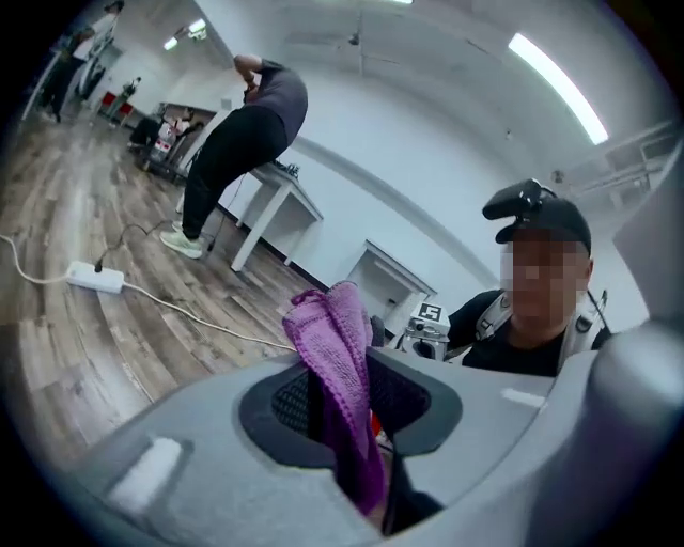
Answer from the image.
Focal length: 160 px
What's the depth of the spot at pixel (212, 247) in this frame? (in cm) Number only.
100
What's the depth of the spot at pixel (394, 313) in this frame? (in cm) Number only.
183
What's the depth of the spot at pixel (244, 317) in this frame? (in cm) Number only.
71
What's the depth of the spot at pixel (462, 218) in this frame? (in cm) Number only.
167
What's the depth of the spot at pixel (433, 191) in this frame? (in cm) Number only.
167
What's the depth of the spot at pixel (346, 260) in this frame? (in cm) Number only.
189
